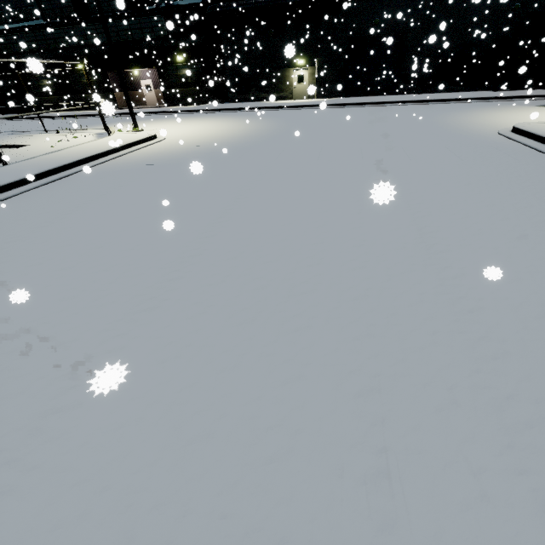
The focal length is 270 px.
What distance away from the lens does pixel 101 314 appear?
3410mm

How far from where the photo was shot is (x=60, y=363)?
2.84m

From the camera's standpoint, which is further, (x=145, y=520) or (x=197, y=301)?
(x=197, y=301)

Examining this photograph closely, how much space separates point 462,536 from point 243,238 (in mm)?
4183

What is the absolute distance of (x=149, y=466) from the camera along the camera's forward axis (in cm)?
202

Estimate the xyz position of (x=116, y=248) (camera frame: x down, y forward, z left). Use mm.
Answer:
(-427, 4797, 2751)

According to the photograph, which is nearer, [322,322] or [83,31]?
[322,322]

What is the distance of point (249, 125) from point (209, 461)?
17.3m

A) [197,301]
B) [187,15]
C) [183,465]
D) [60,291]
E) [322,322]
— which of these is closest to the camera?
[183,465]

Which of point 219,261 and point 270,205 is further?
point 270,205

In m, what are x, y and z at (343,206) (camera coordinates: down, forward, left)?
(-1.39, 5.72, -1.49)

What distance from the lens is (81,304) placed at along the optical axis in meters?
3.58

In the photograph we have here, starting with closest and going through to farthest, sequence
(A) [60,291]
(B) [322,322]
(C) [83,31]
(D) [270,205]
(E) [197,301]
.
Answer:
(B) [322,322] → (E) [197,301] → (A) [60,291] → (D) [270,205] → (C) [83,31]

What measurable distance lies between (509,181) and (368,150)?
4.46m

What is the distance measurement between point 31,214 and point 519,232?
991cm

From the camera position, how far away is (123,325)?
10.6ft

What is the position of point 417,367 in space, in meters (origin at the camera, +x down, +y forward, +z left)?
(0.90, 2.57, -1.37)

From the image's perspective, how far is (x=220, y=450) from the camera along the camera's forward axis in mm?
2084

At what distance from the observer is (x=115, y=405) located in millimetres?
2428

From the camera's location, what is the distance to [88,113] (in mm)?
26344

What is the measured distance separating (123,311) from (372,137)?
1168cm

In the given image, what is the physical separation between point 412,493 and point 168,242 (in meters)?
4.59

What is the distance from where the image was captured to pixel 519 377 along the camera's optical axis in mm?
2441
